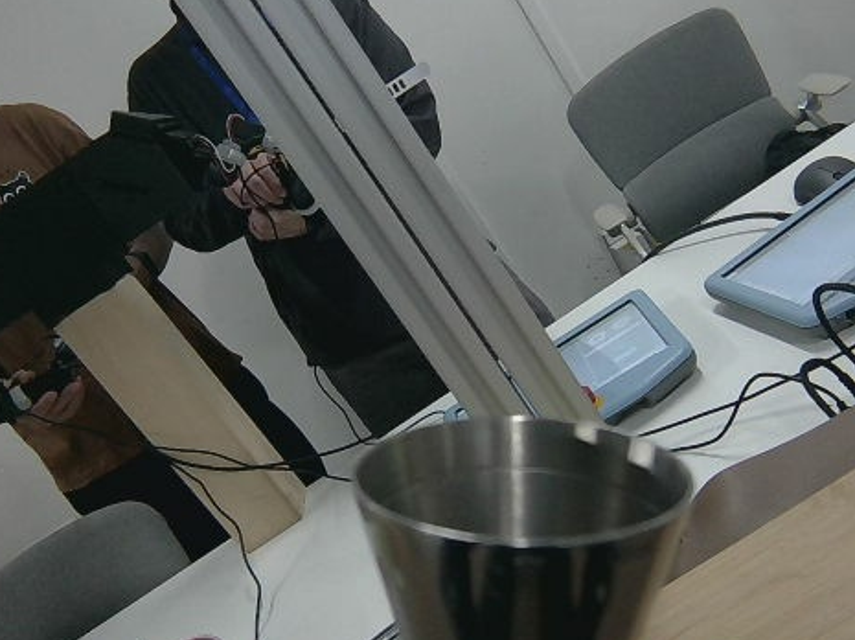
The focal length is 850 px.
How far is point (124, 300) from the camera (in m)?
1.080
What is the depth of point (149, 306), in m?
1.114
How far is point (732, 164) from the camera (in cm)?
200.2
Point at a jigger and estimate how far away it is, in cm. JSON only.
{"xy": [541, 624], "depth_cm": 15.2}
